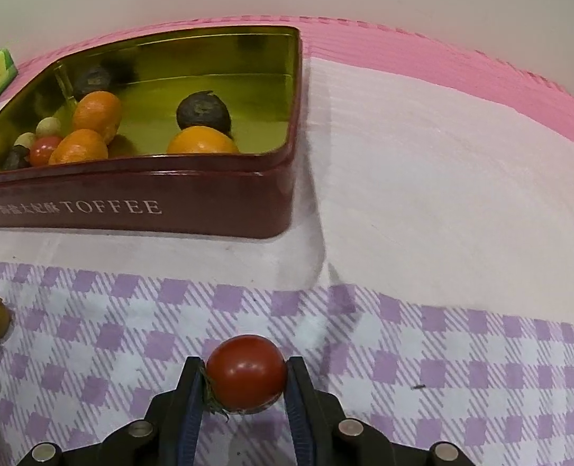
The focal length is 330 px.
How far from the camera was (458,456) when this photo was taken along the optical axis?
0.196 ft

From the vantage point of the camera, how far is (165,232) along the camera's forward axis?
0.531 ft

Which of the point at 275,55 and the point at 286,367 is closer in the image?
the point at 286,367

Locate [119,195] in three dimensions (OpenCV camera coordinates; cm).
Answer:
(-7.8, -2.0, 13.9)

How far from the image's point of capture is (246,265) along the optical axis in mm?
151

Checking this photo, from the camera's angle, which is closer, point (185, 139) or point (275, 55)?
point (185, 139)

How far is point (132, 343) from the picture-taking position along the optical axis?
0.126 m

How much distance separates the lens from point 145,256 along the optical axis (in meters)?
0.153

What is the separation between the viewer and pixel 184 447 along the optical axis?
67mm

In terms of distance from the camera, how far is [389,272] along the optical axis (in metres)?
0.152

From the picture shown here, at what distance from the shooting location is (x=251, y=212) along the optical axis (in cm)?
14.5

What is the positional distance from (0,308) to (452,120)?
1.127ft

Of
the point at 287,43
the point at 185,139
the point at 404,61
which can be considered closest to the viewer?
the point at 185,139

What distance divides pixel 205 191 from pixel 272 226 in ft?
0.122

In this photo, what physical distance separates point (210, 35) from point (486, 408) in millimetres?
310

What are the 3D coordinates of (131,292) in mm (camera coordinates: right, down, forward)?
(-74, 27, 141)

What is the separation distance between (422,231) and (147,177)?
140 millimetres

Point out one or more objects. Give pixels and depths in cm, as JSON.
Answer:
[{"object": "red tomato", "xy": [246, 372], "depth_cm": 10.0}]
